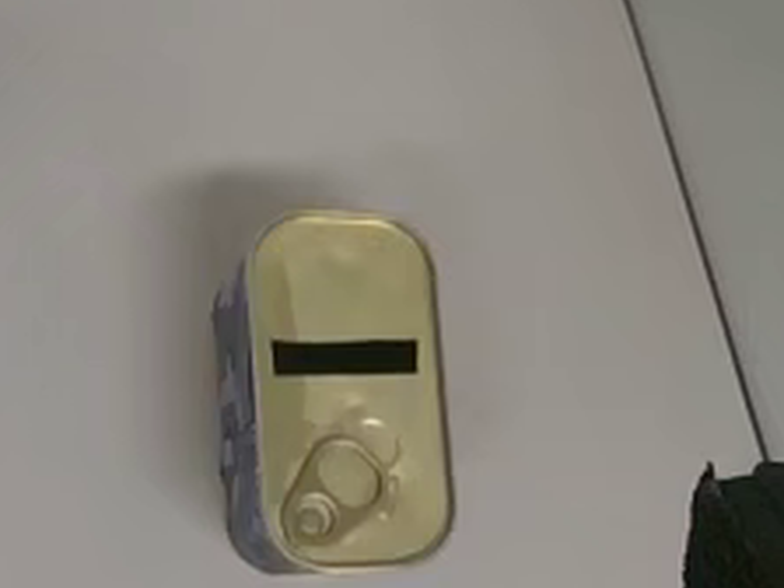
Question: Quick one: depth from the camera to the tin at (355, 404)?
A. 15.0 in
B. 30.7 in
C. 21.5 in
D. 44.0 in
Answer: A

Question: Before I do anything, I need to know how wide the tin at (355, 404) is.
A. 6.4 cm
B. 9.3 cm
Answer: A

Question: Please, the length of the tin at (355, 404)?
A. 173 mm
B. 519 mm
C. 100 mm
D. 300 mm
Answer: C

